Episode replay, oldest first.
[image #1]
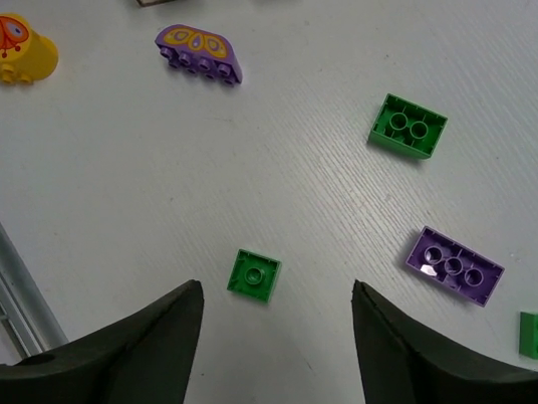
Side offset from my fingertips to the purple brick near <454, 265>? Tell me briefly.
Close to 12.2 cm right.
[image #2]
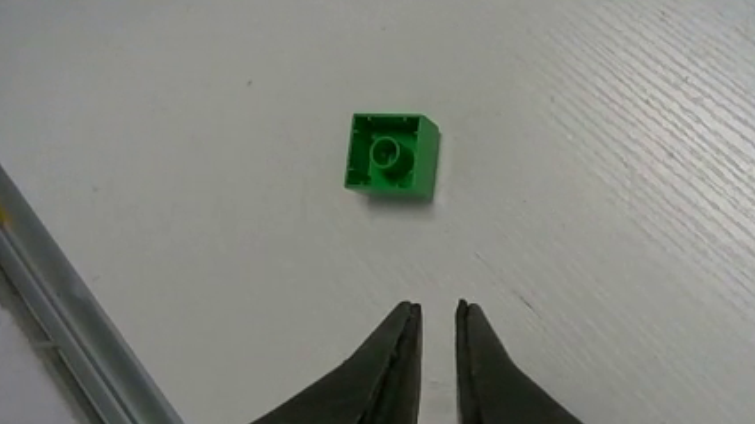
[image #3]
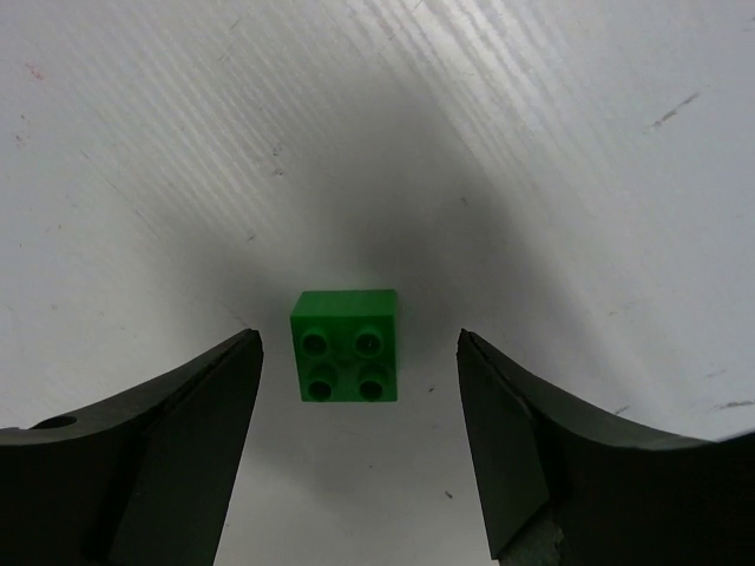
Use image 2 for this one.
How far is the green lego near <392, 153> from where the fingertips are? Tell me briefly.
The green lego near <392, 153> is 16.2 cm away.
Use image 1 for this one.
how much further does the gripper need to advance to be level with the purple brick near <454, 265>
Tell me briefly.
Around 8.8 cm forward.
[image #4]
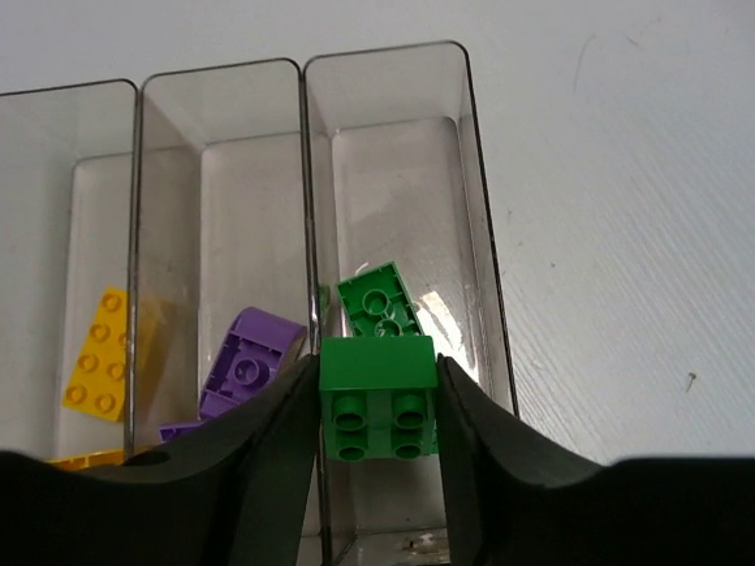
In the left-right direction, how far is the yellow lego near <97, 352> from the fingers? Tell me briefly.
14.7 cm left to line up with the yellow lego near <97, 352>.
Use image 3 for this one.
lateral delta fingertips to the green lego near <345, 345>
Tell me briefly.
0.3 cm left, more or less.
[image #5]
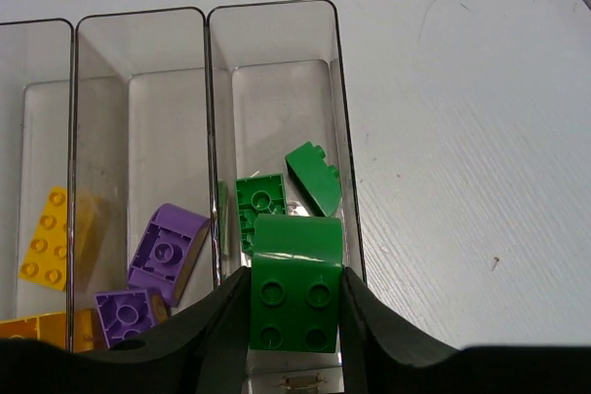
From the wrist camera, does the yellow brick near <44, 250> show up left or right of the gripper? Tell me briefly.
Left, no doubt.
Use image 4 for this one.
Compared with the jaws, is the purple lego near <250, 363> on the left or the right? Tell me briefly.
I'd say left.
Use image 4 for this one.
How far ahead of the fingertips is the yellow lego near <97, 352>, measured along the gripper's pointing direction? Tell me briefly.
About 6.3 cm, forward only.
